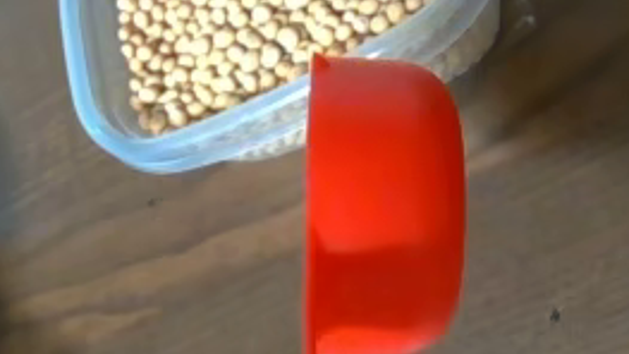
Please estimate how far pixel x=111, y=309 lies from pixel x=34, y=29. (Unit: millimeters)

160 millimeters

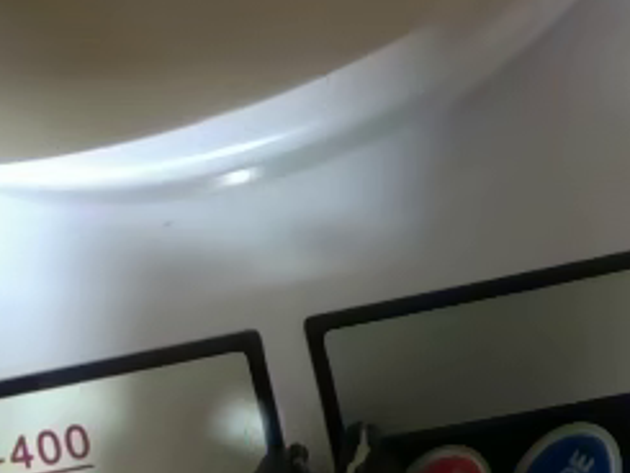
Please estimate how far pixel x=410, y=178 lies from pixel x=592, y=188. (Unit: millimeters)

20 millimeters

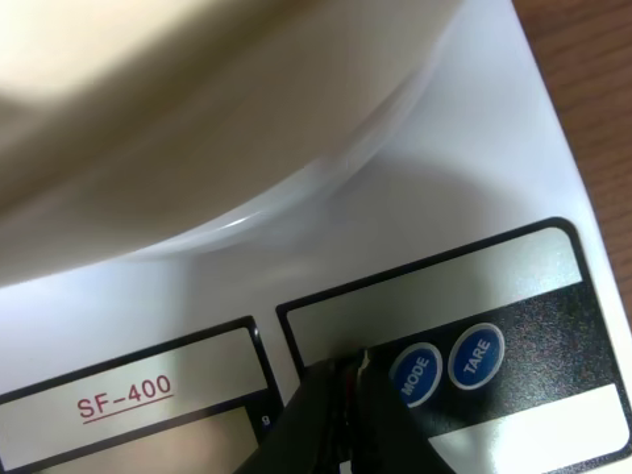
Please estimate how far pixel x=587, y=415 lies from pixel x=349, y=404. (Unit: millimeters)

52 millimeters

